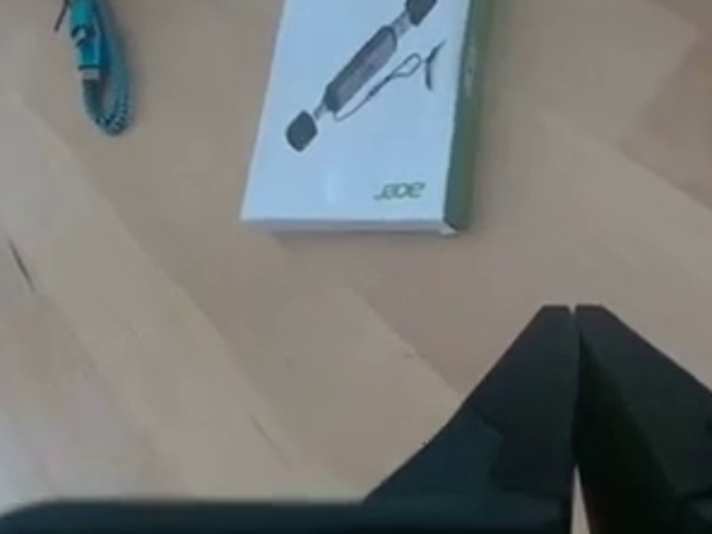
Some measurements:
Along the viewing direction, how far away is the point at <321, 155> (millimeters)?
291 millimeters
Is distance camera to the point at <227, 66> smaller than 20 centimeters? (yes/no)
No
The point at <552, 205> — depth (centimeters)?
25.1 centimeters
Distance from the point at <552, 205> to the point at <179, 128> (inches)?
7.2 inches
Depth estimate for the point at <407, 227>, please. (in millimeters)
272 millimeters
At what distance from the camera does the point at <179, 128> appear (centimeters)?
36.2 centimeters
